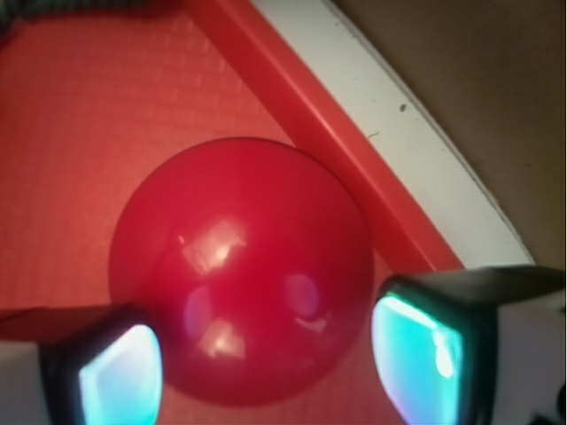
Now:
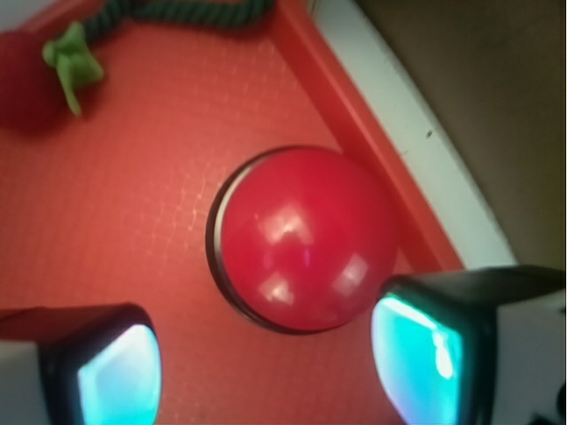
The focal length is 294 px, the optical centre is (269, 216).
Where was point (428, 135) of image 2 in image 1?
[401, 108]
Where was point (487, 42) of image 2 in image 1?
out of view
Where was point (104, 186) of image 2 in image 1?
out of view
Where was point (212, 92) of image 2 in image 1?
[116, 86]
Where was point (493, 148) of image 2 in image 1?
[485, 114]
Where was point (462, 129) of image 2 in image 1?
[442, 96]
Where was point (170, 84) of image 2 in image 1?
[65, 84]
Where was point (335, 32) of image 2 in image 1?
out of view
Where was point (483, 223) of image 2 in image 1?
[484, 212]
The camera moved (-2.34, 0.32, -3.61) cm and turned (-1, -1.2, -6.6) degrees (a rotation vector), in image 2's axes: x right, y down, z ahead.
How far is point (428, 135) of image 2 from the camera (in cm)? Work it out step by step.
Match in image 1: (401, 108)
Lens distortion: small
Corrected for the turn = (401, 108) rotated by (1, 1.2, 6.6) degrees = (421, 118)
Disparity in y = 118 - 135 = -17 px
Pixels from centre = 118 - 216 = -98 px
Depth = (focal length · move down - pixels from centre · move ahead) / disparity = (294 · 0.32 - (-98) · (-3.61)) / (-17) = (94.08 - 353.78) / (-17) = -259.7 / (-17) = 15.3 cm
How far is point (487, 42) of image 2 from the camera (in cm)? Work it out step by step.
Match in image 1: out of view, so can't triangulate
Depth ≈ 11.4 cm
